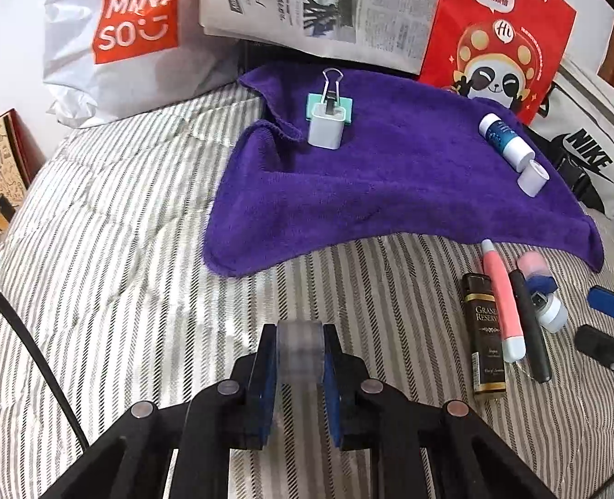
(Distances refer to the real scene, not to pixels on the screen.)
The spot at pixel column 355, row 471 and the spot at pixel column 233, row 170 are 0.169 metres apart.
The distance from the camera to the spot at pixel column 338, row 349 is 0.097 metres.
The spot at pixel column 424, row 316 has a depth from the camera of 0.147 metres.
The distance separating the spot at pixel column 200, row 319 and the spot at pixel column 186, row 260 is roughly 0.038 metres.
Measured from the camera, the spot at pixel column 395, row 435 is 0.054 metres away.
Comparing the spot at pixel column 355, row 471 and the spot at pixel column 186, row 260, the smaller distance from the camera belongs to the spot at pixel column 355, row 471.
